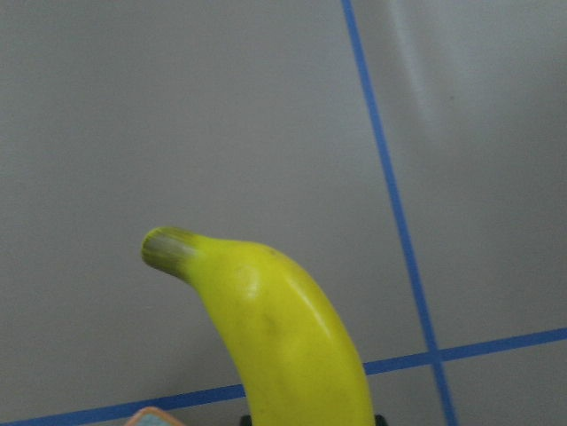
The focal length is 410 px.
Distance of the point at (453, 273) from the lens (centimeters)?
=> 38.2 centimeters
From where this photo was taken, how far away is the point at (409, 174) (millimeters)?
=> 403 millimeters
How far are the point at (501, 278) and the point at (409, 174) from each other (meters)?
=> 0.130 meters
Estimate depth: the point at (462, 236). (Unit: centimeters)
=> 39.3 centimeters
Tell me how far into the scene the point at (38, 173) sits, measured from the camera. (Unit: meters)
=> 0.358 meters
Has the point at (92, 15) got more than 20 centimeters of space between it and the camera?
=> Yes
